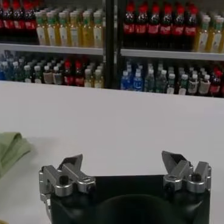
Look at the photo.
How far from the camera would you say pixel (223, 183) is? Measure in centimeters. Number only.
31.5
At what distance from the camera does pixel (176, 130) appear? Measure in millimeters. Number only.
432
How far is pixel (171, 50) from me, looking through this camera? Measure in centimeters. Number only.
119.3
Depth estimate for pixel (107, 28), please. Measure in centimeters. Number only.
111.0
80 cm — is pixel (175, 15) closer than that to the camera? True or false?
False
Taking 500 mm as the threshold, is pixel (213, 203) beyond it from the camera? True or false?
False
